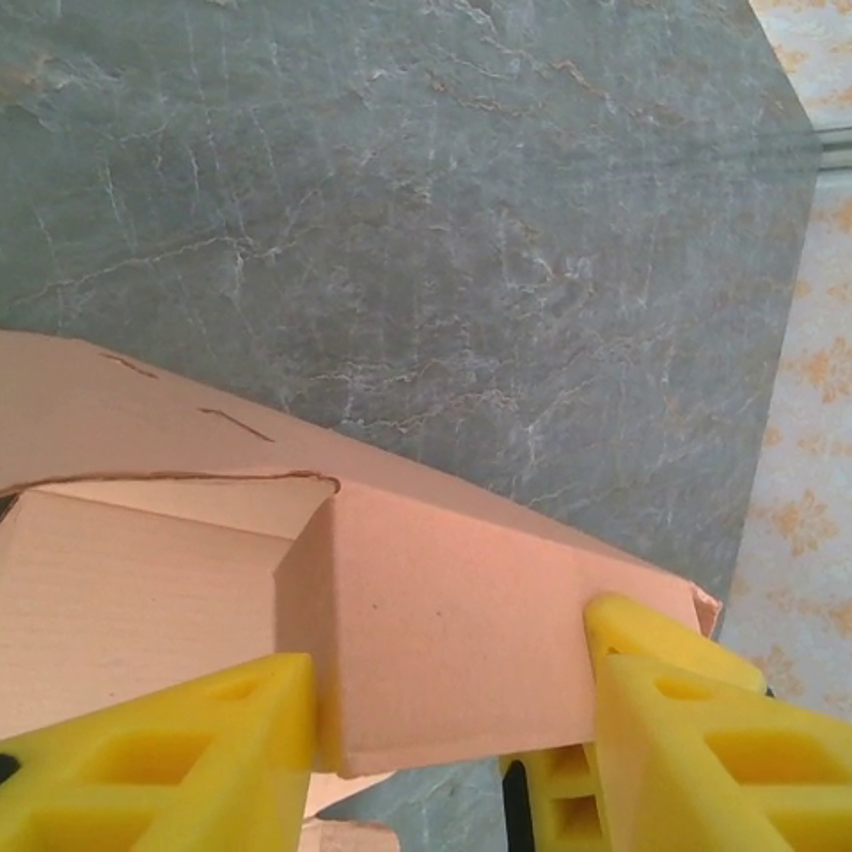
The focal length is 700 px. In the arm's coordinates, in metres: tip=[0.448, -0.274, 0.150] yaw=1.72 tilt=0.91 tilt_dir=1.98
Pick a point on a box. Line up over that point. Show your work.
Box: pixel (439, 606)
Spot straight below the gripper: (421, 670)
Error right in the picture ≈ 0.009 m
Error up in the picture ≈ 0.004 m
Picture right, in the arm's axes = (cos(yaw), sin(yaw)) = (cos(1.72), sin(1.72)) = (-0.149, 0.989)
Picture up, in the arm's axes = (-sin(yaw), cos(yaw)) = (-0.989, -0.149)
Move = error right × picture right + error up × picture up = 0.009 × (-0.149, 0.989) + 0.004 × (-0.989, -0.149) = (-0.005, 0.008) m
Target = tip + move = (0.448, -0.274) + (-0.005, 0.008) = (0.443, -0.266) m
Length of the move = √((-0.005)² + 0.008²) = 0.009 m
Lined up before the move (within 0.02 m)? 0.009 < 0.02, so yes
